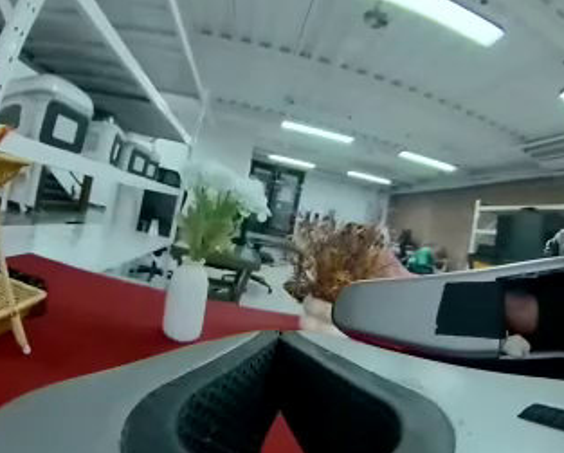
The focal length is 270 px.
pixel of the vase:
(186, 302)
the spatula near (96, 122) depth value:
spatula not found
